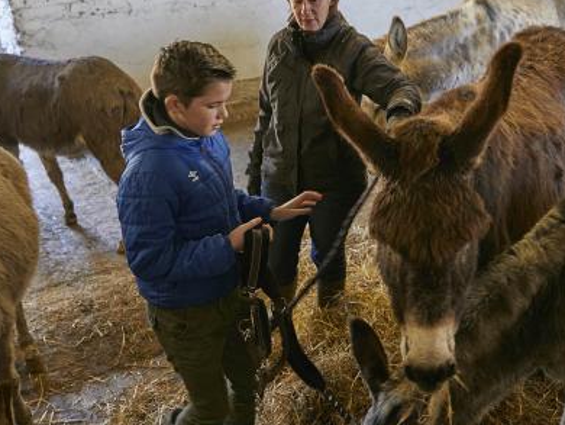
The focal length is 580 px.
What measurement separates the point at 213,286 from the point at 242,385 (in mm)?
572

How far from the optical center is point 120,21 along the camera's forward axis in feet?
24.7

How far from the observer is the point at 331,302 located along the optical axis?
3.83 metres

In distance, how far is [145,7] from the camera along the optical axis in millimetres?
7613

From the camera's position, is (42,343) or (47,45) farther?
(47,45)

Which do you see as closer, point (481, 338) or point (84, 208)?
point (481, 338)

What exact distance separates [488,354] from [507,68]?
1.10m

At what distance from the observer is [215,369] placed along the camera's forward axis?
2.31 m

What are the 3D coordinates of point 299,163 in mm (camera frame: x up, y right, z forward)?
(262, 92, 3133)

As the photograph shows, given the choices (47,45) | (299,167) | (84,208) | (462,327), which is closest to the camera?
(462,327)

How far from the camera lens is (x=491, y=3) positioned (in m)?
6.38

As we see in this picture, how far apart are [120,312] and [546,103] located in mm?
3146

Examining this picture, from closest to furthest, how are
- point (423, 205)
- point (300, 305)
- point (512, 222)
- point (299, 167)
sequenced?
1. point (423, 205)
2. point (512, 222)
3. point (299, 167)
4. point (300, 305)

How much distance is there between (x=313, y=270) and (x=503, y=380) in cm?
221

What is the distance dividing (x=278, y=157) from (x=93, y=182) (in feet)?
13.3

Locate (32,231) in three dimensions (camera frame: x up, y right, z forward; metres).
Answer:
(-0.11, -1.45, 3.50)

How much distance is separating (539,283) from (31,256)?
2.67 metres

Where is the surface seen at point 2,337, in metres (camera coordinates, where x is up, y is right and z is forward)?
(-0.61, -1.37, 2.94)

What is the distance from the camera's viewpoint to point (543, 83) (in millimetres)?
3304

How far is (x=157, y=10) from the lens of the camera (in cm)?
769

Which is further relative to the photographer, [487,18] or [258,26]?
[258,26]

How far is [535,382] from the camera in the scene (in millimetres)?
3182

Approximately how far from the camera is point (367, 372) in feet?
7.84
